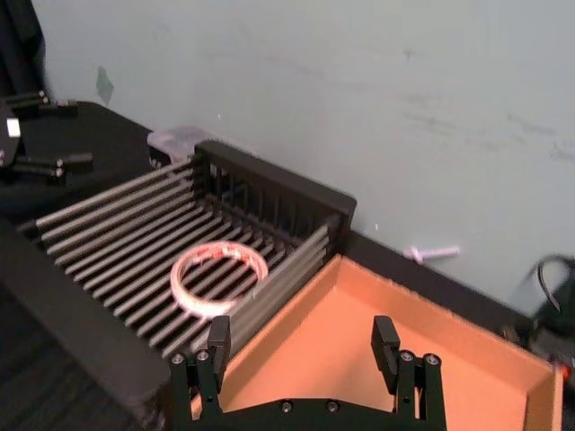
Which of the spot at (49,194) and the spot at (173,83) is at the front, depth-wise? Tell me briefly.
It looks like the spot at (49,194) is nearer.

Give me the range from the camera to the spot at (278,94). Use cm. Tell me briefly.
Around 46.7 cm.

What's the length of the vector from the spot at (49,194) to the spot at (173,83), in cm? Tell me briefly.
roughly 26.4 cm

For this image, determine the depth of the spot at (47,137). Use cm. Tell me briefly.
Its depth is about 62.1 cm.

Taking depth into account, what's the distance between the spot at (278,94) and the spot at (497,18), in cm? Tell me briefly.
25.6 cm

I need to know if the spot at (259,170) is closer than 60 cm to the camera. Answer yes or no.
Yes.

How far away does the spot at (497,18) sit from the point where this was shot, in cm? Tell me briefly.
Somewhere near 29.3 cm.

